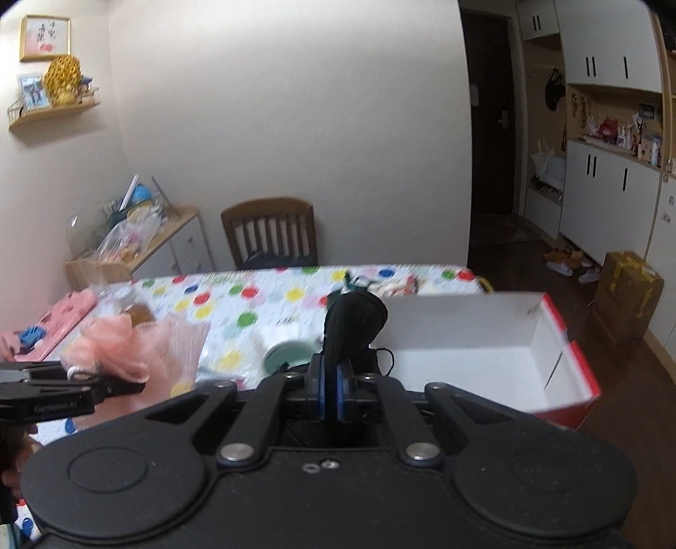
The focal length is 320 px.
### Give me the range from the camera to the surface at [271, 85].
104.8 cm

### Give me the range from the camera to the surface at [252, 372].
47.7 cm

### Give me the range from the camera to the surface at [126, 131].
111.0 cm

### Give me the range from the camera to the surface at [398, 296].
43.6 cm

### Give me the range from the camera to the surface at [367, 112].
109.9 cm

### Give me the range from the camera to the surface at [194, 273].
126.7 cm

